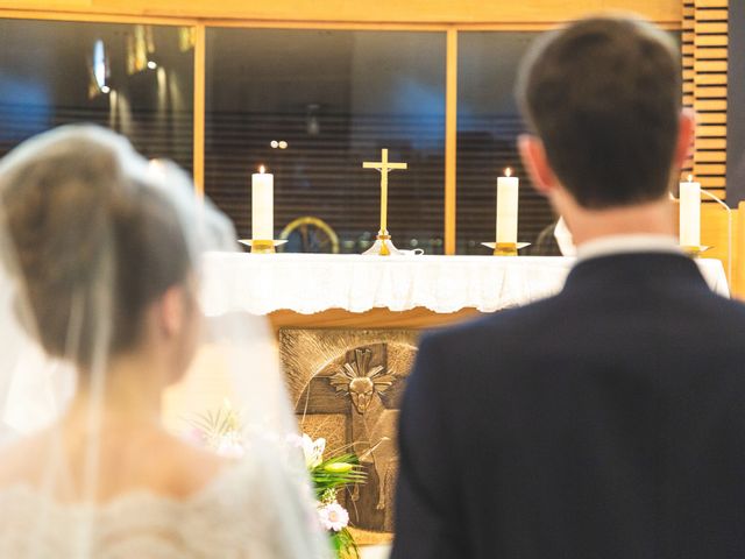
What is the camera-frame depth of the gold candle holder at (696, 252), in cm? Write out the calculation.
Opposite edges: (681, 248), (712, 247)
True size across the line of sight ≈ 13.3 cm
Size in the image = √((712 - 681)² + (248 - 247)²) = 31 px
Focal length ≈ 1270 px
Distance from the camera = focal length × true size / size in the image = 1270 × 13.3 / 31 = 544.9 cm
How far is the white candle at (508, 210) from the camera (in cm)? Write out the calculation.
Opposite edges: (508, 168), (506, 243)
True size across the line of sight ≈ 32.8 cm
Size in the image = √((508 - 506)² + (243 - 168)²) = 75 px
Distance from the camera = focal length × true size / size in the image = 1270 × 32.8 / 75 = 555.4 cm
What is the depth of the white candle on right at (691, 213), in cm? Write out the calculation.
Opposite edges: (689, 179), (689, 248)
True size across the line of sight ≈ 29.9 cm
Size in the image = 248 - 179 = 69 px
Distance from the camera = focal length × true size / size in the image = 1270 × 29.9 / 69 = 550.3 cm
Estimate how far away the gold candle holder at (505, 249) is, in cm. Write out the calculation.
Opposite edges: (480, 244), (530, 244)
True size across the line of sight ≈ 21.8 cm
Size in the image = 530 - 480 = 50 px
Distance from the camera = focal length × true size / size in the image = 1270 × 21.8 / 50 = 553.7 cm
